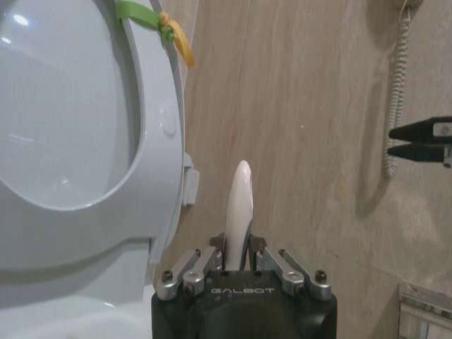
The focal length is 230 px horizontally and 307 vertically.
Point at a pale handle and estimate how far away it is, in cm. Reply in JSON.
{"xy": [240, 205], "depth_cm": 20.0}
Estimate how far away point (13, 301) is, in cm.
29.6
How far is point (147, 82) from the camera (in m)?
0.40
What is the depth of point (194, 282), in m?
0.13
